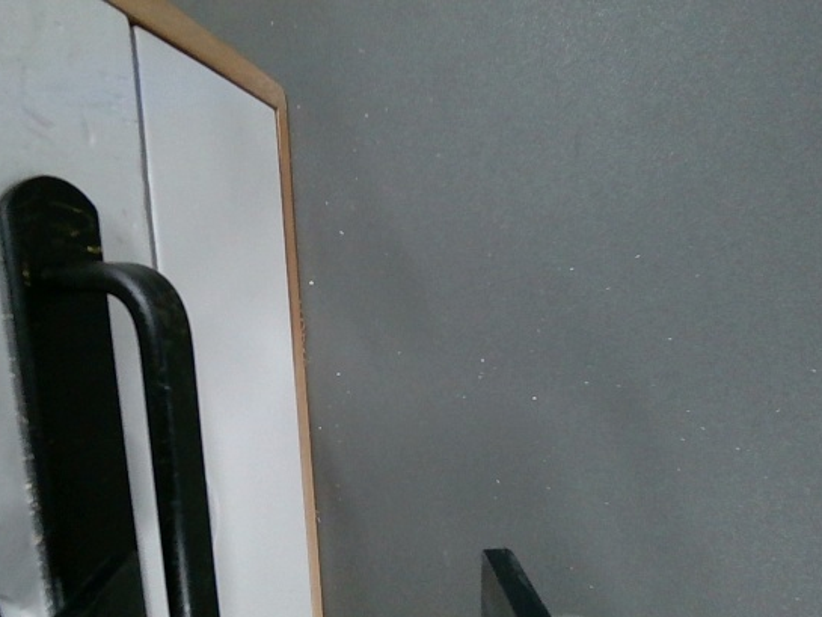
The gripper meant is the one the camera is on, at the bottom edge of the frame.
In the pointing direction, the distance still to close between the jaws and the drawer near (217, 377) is 58 mm.
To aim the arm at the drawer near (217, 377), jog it 39 mm to the left and 54 mm up.
